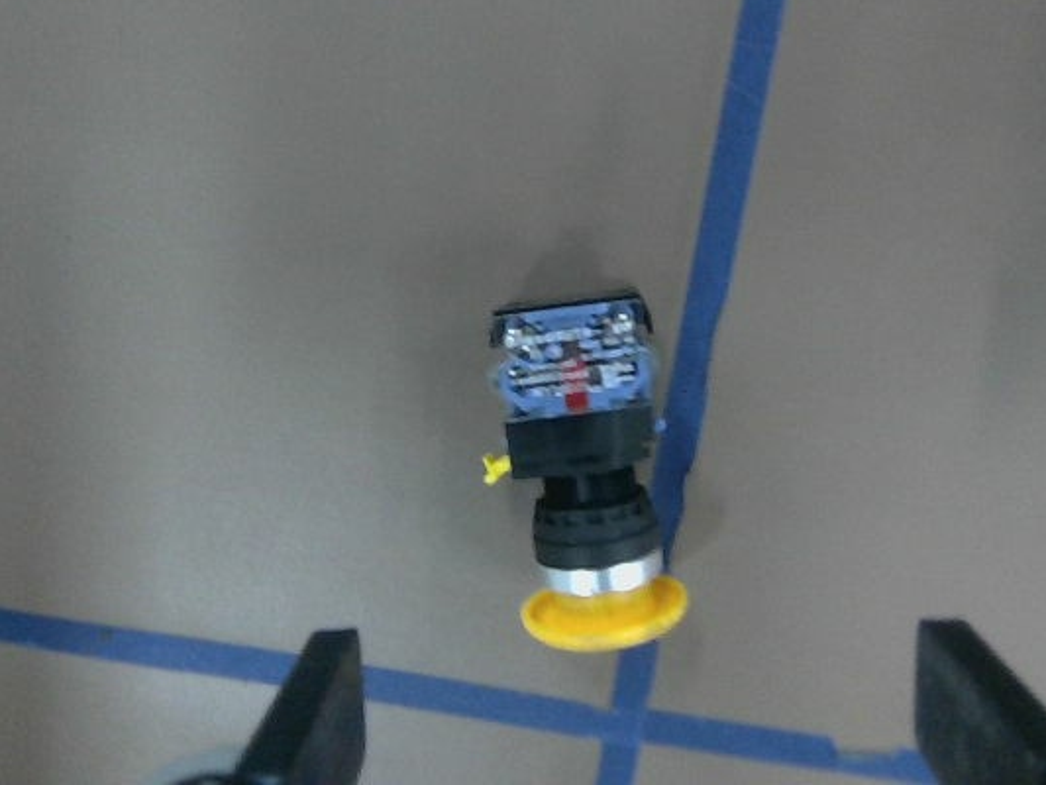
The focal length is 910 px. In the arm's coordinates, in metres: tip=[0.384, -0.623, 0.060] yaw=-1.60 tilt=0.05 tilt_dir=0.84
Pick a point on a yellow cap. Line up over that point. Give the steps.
Yellow cap: at (615, 619)
Where the gripper would land: (628, 571)
Offset right in the image ≈ -0.003 m
Offset up in the image ≈ -0.011 m
Image right, in the arm's axes = (cos(yaw), sin(yaw)) = (cos(-1.60), sin(-1.60)) = (-0.029, -1.000)
Image up, in the arm's axes = (-sin(yaw), cos(yaw)) = (1.000, -0.029)
Move = offset right * image right + offset up * image up = -0.003 * (-0.029, -1.000) + (-0.011) * (1.000, -0.029) = (-0.011, 0.003) m
New position = tip + move = (0.384, -0.623) + (-0.011, 0.003) = (0.373, -0.620) m
Distance to move = sqrt((-0.011)^2 + 0.003^2) = 0.011 m
Lined up already (within 0.02 m)? 0.011 < 0.02, so yes
